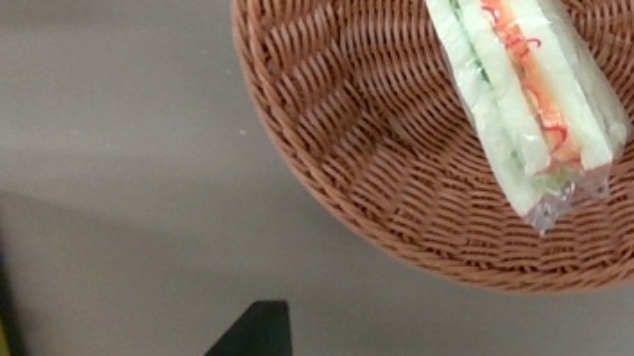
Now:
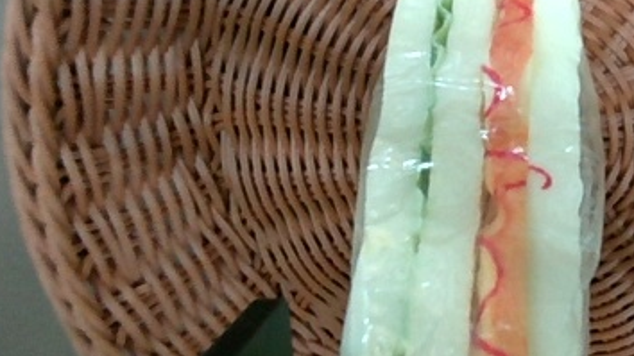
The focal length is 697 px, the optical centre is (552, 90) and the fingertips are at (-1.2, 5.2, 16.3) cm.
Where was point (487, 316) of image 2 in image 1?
[541, 115]
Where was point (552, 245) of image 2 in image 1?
[554, 69]
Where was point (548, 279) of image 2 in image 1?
[560, 85]
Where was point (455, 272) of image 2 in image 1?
[517, 105]
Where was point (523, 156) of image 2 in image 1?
[521, 37]
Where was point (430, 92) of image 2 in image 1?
[465, 34]
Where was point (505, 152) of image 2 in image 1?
[513, 41]
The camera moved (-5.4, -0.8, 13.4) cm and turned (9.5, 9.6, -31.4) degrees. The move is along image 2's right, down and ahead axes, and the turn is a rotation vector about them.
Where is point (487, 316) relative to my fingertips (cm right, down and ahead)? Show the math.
Same point in image 1: (541, 115)
Lens distortion: small
With the camera's turn undone = (541, 115) rotated by (-9.5, -9.6, 31.4) degrees = (383, 186)
Parallax in y = 186 − 316 = -130 px
Pixels from centre = 186 − 90 = 96 px
Depth = (focal length × move down − pixels from centre × move ahead) / parallax = (697 × (-0.8) − 96 × 13.4) / (-130) = (-557.6 − 1286.4) / (-130) = -1844 / (-130) = 14.2 cm
Right of the camera = (x − centre x) × depth / focal length = (487 − 552) × 14.2 / 697 = -1.3 cm
Down from the camera = (y − centre y) × depth / focal length = (316 − 90) × 14.2 / 697 = 4.6 cm
From the fingertips = (right, down, depth) − fingertips = (-1.3, 4.6, 14.2) − (-1.2, 5.2, 16.3) = (-0.1, -0.6, -2.1) cm
Between the fingers? yes
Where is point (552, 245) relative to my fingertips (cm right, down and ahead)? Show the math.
Same point in image 1: (554, 69)
Lens distortion: small
With the camera's turn undone = (554, 69) rotated by (-9.5, -9.6, 31.4) degrees = (421, 152)
Parallax in x = 421 − 552 = -131 px
Pixels from centre = 421 − 552 = -131 px
Depth = (focal length × move right − pixels from centre × move ahead) / parallax = (697 × (-5.4) − (-131) × 13.4) / (-131) = (-3763.8 − (-1755.4)) / (-131) = -2008.4 / (-131) = 15.3 cm
Right of the camera = (x − centre x) × depth / focal length = (552 − 552) × 15.3 / 697 = 0.0 cm
Down from the camera = (y − centre y) × depth / focal length = (245 − 90) × 15.3 / 697 = 3.4 cm
From the fingertips = (right, down, depth) − fingertips = (0.0, 3.4, 15.3) − (-1.2, 5.2, 16.3) = (1.2, -1.8, -1.0) cm
Between the fingers? no
